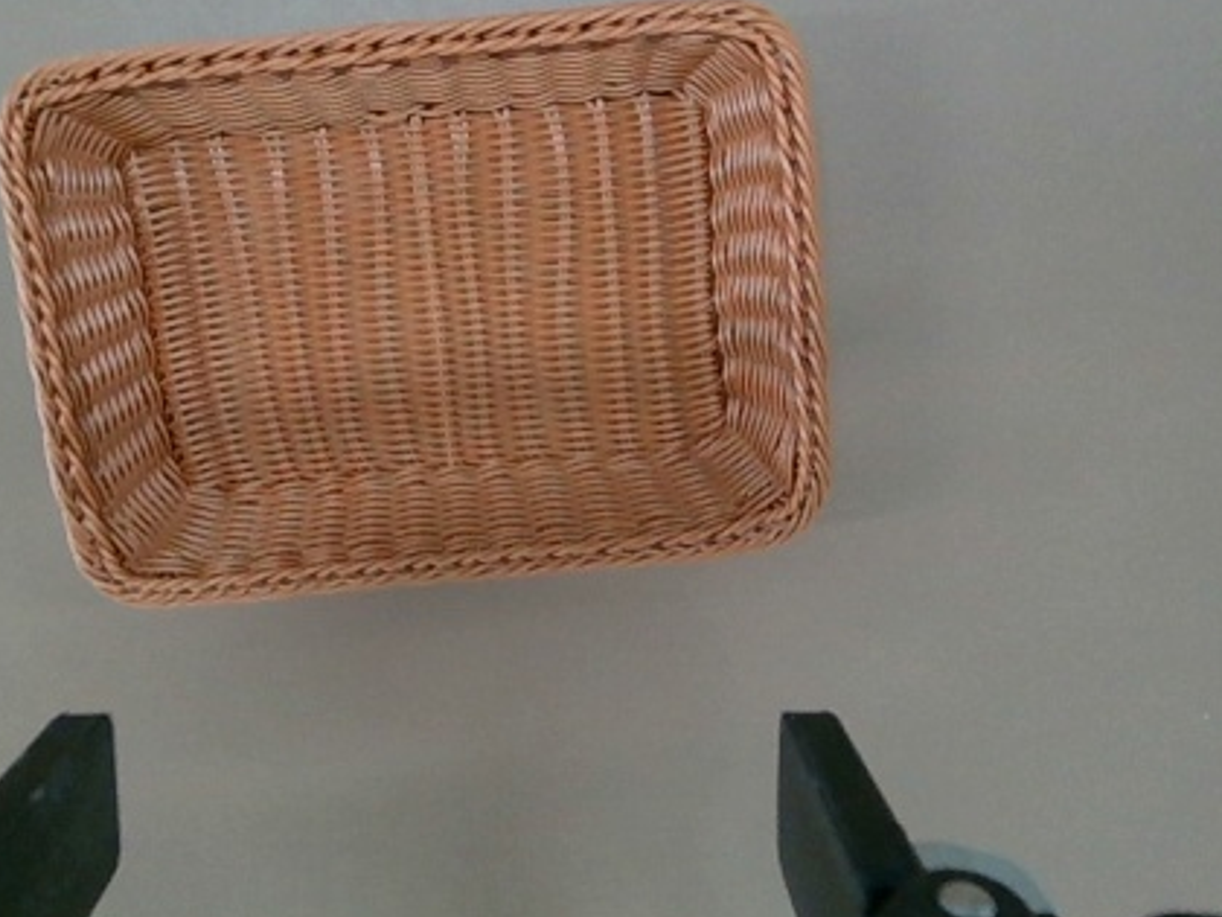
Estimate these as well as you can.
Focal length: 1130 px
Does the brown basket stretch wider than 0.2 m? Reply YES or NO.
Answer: YES
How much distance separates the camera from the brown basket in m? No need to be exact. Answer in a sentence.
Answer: Relative to the camera, the brown basket sits at a depth of 0.54 m.
